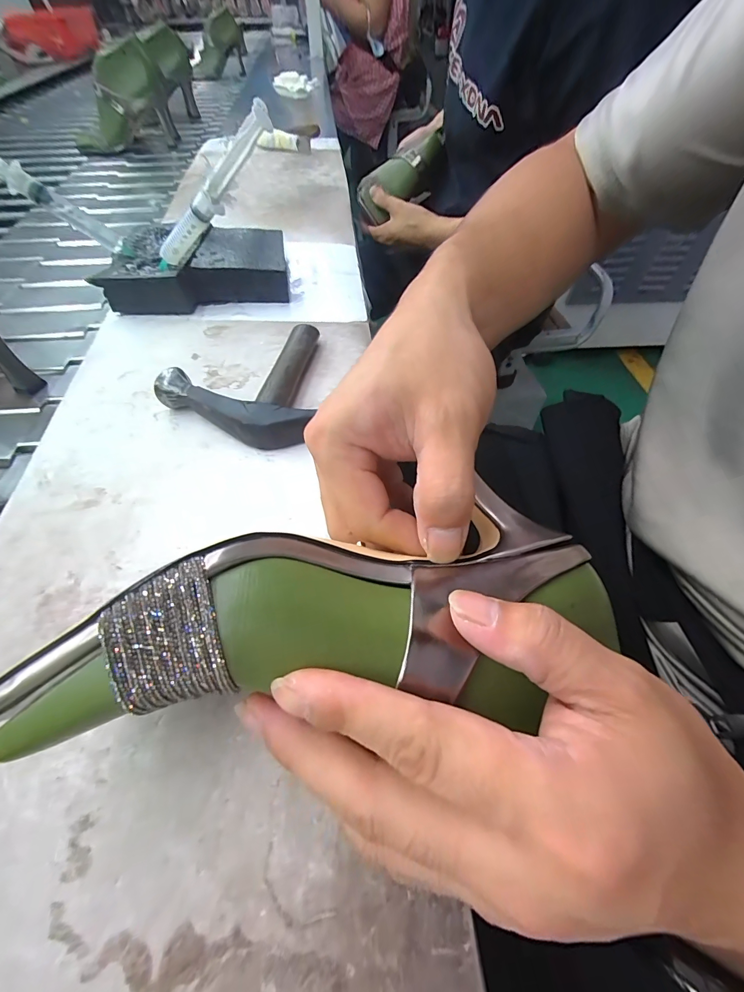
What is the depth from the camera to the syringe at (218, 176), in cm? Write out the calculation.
Edge pixels: (267, 109), (165, 270)
True size parallel to the image plane ≈ 15.0 cm
Size in pixels = √((267 - 165)² + (270 - 109)²) = 191 px
Focal length ≈ 380 px
Distance from the camera = focal length · true size / size in pixels = 380 · 15.0 / 191 = 29.8 cm
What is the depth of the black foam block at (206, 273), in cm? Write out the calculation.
Edge pixels: (86, 281), (285, 257)
True size parallel to the image plane ≈ 20.4 cm
Size in pixels = √((285 - 86)² + (281 - 257)²) = 200 px
Distance from the camera = focal length · true size / size in pixels = 380 · 20.4 / 200 = 38.8 cm
